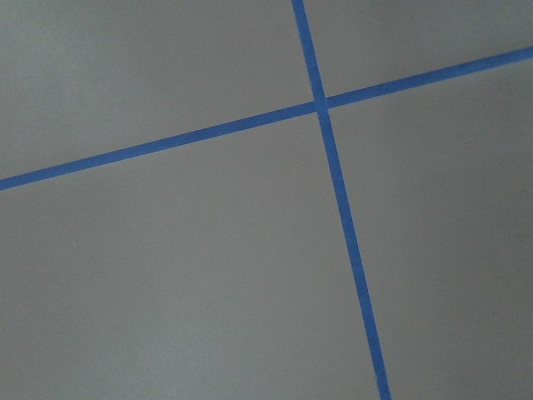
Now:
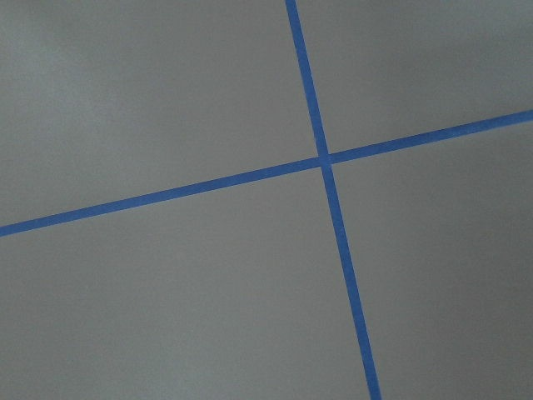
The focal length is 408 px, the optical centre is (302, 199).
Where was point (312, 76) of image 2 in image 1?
[305, 13]
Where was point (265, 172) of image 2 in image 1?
[257, 119]
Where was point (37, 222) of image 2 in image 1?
[16, 179]
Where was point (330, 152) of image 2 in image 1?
[326, 95]
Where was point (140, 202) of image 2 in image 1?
[125, 155]
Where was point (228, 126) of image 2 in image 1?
[216, 70]
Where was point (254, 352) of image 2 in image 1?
[252, 306]
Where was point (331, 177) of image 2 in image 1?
[327, 122]
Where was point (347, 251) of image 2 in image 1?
[346, 200]
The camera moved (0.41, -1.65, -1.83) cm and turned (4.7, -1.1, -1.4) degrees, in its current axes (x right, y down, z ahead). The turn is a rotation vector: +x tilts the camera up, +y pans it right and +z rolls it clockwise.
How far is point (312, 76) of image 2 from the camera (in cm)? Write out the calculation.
Match in image 1: (305, 13)
Lens distortion: small
With the camera's turn undone = (305, 13) rotated by (-4.7, 1.1, 1.4) degrees = (317, 52)
Parallax in y = 52 - 76 = -24 px
Pixels from centre = 52 - 199 = -147 px
Depth = (focal length * move down - pixels from centre * move ahead) / parallax = (408 * (-1.65) - (-147) * (-1.83)) / (-24) = (-673.2 - 269.01) / (-24) = -942.21 / (-24) = 39.3 cm
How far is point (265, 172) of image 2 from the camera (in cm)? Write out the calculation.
Match in image 1: (257, 119)
Lens distortion: small
With the camera's turn undone = (257, 119) rotated by (-4.7, 1.1, 1.4) degrees = (267, 152)
Parallax in y = 152 - 172 = -20 px
Pixels from centre = 152 - 199 = -47 px
Depth = (focal length * move down - pixels from centre * move ahead) / parallax = (408 * (-1.65) - (-47) * (-1.83)) / (-20) = (-673.2 - 86.01) / (-20) = -759.21 / (-20) = 38.0 cm
